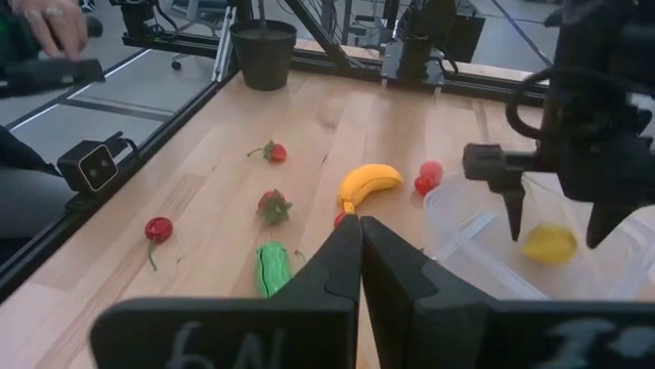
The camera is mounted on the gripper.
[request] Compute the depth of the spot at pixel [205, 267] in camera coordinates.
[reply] 33.1 centimeters
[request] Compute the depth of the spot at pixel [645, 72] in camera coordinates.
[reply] 21.3 centimeters
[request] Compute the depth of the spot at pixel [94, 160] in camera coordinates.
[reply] 37.3 centimeters
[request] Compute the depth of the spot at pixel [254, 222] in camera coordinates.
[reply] 37.9 centimeters
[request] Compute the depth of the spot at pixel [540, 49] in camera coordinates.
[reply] 342.5 centimeters
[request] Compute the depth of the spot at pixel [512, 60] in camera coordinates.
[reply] 316.8 centimeters
